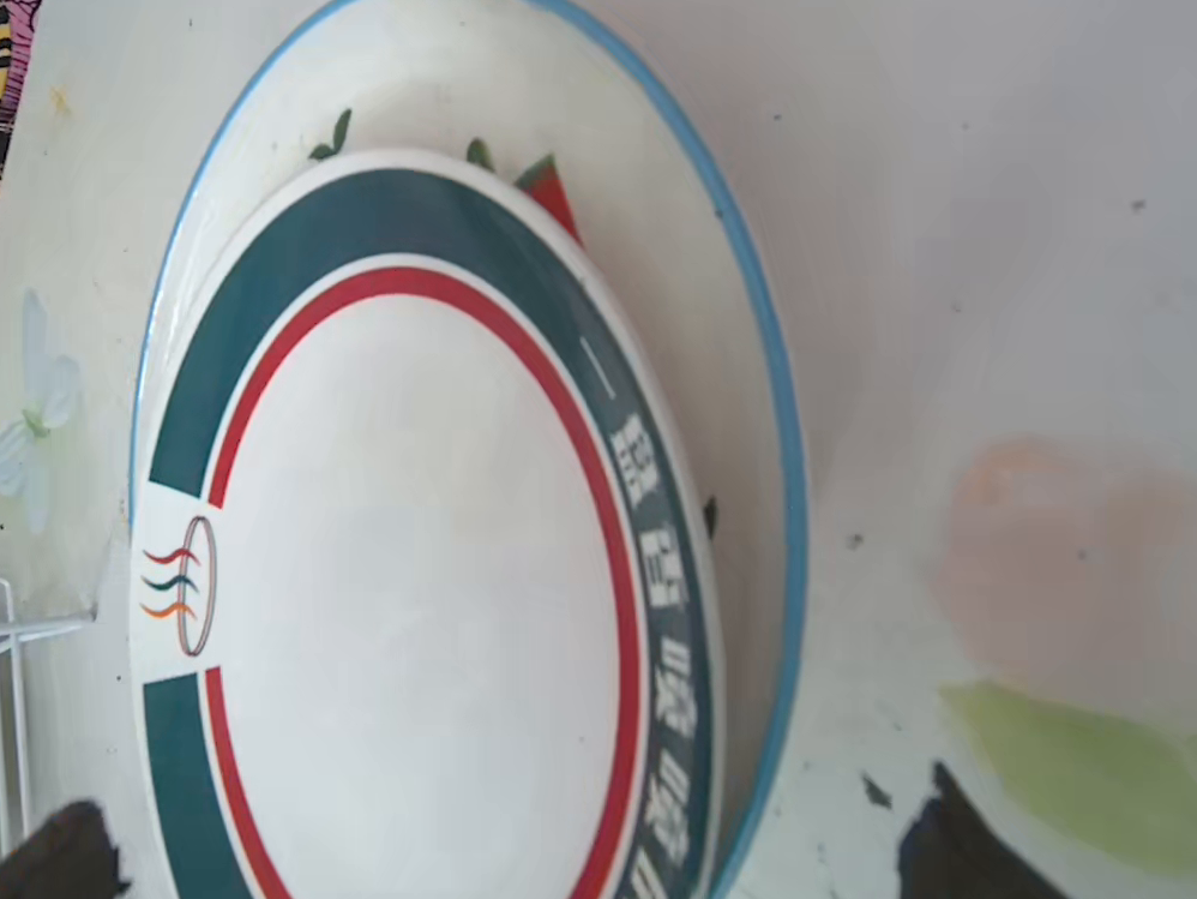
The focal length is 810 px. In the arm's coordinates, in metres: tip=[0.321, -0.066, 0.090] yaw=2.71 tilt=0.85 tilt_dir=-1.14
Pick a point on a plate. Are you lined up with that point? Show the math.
Plate: pixel (428, 635)
Where the gripper would land if lowered vertically: (641, 759)
Gap right in the image ~ -0.062 m
Gap up in the image ~ 0.005 m
Image right, in the arm's axes = (cos(yaw), sin(yaw)) = (cos(2.71), sin(2.71)) = (-0.908, 0.418)
Image up, in the arm's axes = (-sin(yaw), cos(yaw)) = (-0.418, -0.908)
Move = gap right * image right + gap up * image up = -0.062 * (-0.908, 0.418) + 0.005 * (-0.418, -0.908) = (0.054, -0.030) m
Target = tip + move = (0.321, -0.066) + (0.054, -0.030) = (0.375, -0.096) m
Length of the move = sqrt(0.054**2 + (-0.030)**2) = 0.062 m
Lined up (within 0.02 m)? 0.062 >= 0.02, so no
